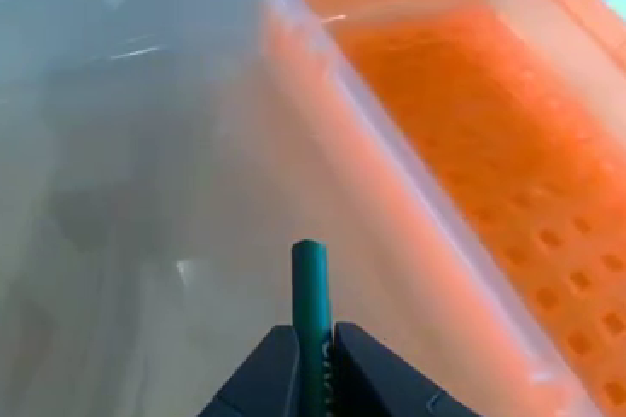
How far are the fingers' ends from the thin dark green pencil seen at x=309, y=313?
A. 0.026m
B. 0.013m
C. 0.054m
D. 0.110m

B

